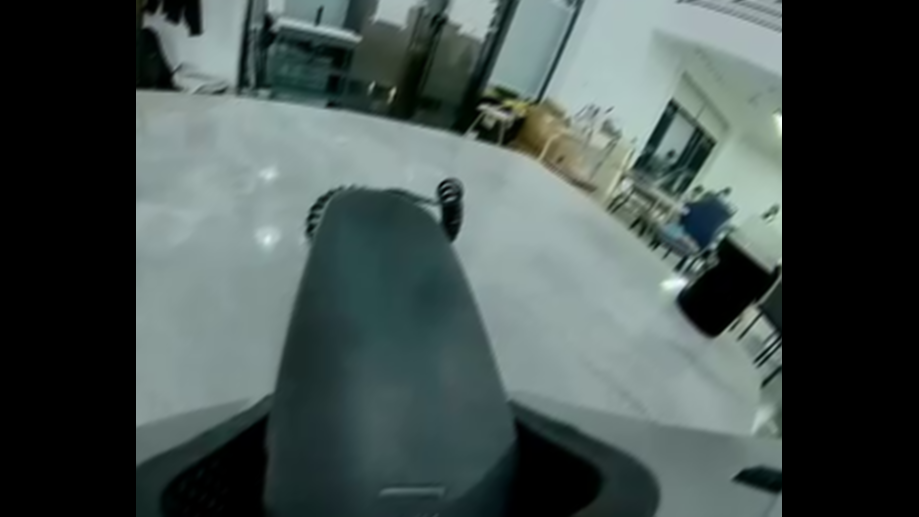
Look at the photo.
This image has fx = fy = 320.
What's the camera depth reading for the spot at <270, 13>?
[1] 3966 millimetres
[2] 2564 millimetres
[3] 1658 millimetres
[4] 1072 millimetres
3
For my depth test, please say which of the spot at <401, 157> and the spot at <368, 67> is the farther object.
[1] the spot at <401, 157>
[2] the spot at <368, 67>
2
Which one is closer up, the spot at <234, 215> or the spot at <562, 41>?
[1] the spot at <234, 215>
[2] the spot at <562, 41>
1
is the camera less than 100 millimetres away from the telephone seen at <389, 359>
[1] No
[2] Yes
2
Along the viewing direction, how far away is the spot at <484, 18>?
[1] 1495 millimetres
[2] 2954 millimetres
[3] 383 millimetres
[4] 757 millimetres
2
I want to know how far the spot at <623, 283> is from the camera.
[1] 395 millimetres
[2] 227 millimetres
1
